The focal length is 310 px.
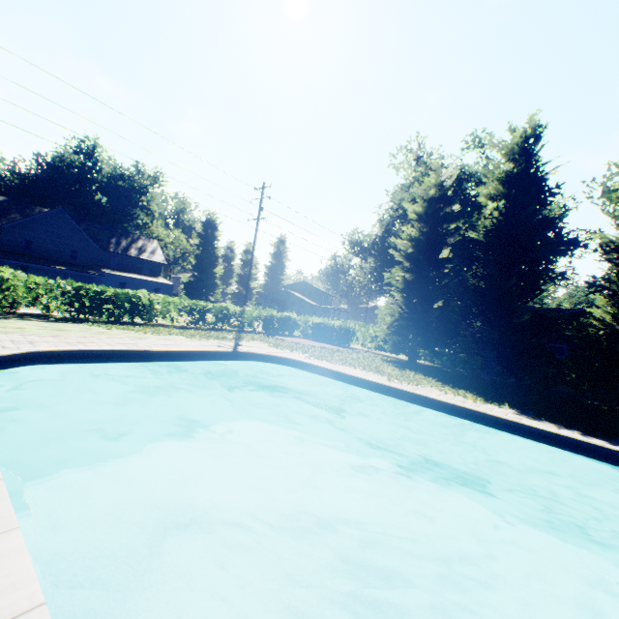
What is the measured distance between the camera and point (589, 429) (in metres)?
8.66

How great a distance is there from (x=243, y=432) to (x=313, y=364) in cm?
385

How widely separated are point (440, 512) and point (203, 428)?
857cm

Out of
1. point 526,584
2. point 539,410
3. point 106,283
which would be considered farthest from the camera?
point 106,283

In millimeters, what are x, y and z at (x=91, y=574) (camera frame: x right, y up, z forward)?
(-3592, -4357, 5098)

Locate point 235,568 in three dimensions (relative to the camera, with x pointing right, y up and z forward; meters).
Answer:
(-1.33, -4.64, 5.55)

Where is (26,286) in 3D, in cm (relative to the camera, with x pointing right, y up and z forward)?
(-1228, 99, 1344)

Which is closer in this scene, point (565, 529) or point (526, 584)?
point (526, 584)

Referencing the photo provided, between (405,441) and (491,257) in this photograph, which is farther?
(491,257)

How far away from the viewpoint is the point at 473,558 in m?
6.49

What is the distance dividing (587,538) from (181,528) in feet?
30.7

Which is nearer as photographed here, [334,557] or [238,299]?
[334,557]

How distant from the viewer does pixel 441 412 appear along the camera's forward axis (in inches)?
380

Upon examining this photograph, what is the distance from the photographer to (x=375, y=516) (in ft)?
24.8

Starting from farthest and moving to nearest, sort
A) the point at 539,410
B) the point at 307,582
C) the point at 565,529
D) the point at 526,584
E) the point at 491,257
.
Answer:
1. the point at 491,257
2. the point at 539,410
3. the point at 565,529
4. the point at 526,584
5. the point at 307,582

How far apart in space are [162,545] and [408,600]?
4.55m

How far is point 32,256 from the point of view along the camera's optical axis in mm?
40250

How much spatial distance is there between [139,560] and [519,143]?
72.4ft

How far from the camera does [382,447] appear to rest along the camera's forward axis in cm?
1070

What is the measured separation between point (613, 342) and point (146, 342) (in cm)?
1997

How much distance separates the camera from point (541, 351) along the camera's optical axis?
50.7 ft

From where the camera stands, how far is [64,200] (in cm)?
5472

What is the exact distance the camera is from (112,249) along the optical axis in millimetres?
48031
